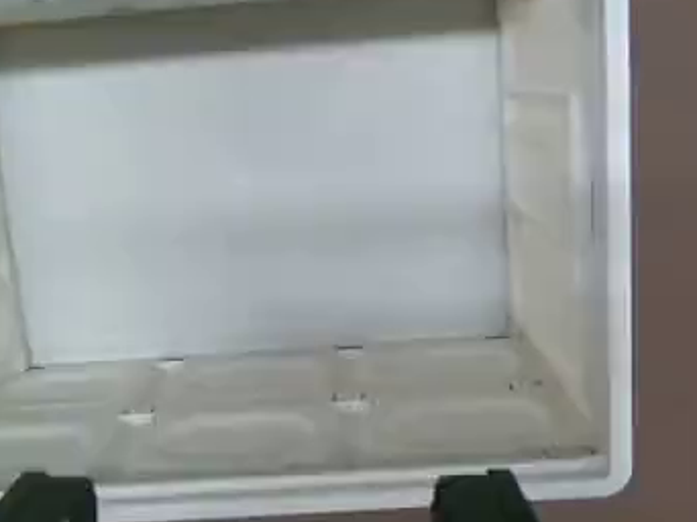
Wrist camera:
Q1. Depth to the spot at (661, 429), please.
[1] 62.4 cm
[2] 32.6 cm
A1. 1

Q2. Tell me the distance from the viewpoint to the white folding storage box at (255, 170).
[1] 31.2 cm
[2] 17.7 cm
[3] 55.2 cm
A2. 3

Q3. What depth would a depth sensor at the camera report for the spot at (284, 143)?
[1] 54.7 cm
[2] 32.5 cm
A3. 1

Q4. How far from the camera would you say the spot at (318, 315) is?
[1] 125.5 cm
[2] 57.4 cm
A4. 2

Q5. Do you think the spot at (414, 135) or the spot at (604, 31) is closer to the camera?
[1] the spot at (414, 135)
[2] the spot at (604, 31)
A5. 2

